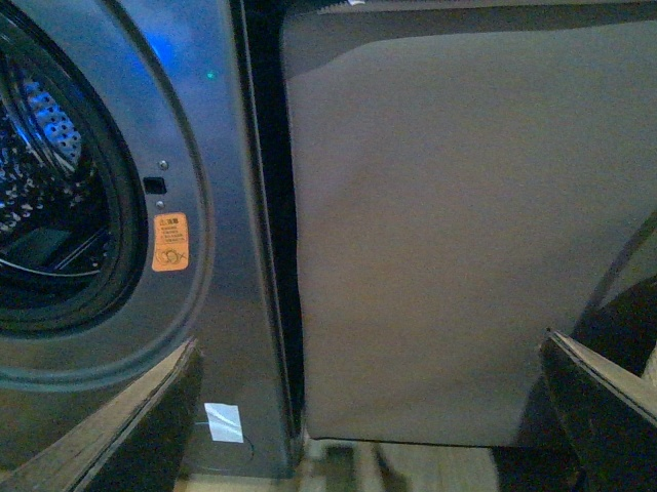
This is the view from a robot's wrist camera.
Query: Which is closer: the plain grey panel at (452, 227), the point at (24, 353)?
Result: plain grey panel at (452, 227)
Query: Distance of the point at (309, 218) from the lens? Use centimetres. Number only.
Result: 37.5
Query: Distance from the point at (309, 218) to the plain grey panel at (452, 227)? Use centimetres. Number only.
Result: 12.8
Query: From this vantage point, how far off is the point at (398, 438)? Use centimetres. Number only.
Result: 56.1
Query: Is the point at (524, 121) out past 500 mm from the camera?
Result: No.
